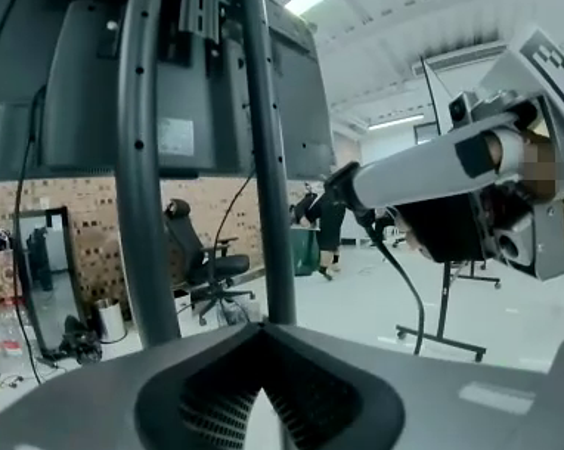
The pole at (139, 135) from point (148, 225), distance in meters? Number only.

0.10

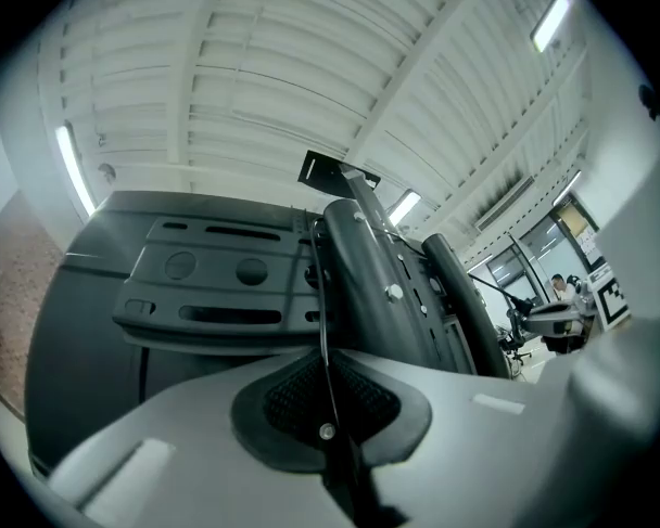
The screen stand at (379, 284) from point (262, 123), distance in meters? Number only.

1.56

